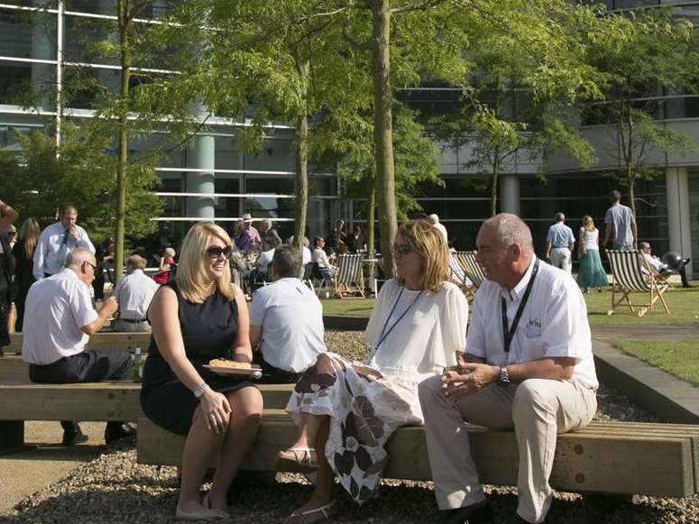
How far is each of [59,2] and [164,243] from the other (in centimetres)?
1679

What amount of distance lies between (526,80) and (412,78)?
3206 millimetres

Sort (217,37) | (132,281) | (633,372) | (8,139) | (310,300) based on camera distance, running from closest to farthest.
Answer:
(310,300) < (633,372) < (132,281) < (217,37) < (8,139)

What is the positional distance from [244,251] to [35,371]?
48.8 ft

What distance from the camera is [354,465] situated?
5.01 meters

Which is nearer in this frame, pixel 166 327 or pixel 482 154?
pixel 166 327

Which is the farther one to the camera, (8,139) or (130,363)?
(8,139)

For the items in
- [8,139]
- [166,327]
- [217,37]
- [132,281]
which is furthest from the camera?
[8,139]

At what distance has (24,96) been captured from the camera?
1866 cm

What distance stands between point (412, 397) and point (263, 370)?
2012 millimetres

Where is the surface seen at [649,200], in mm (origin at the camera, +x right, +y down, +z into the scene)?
(11229, -2292, 38510)

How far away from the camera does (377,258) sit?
26.3 meters

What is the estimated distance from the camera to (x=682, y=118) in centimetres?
3678

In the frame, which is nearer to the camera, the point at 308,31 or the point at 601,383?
the point at 601,383

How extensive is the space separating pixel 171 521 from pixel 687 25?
11894mm

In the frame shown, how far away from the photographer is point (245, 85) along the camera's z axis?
13607 mm

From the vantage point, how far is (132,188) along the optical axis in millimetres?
21485

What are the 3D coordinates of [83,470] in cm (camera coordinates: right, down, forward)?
(-166, 130, 641)

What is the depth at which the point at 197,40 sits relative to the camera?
15.0 metres

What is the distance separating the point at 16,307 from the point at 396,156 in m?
18.8

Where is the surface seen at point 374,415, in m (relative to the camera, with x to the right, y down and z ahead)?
(0.12, 0.75, 5.01)

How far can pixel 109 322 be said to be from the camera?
1660cm

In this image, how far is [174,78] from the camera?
1431cm
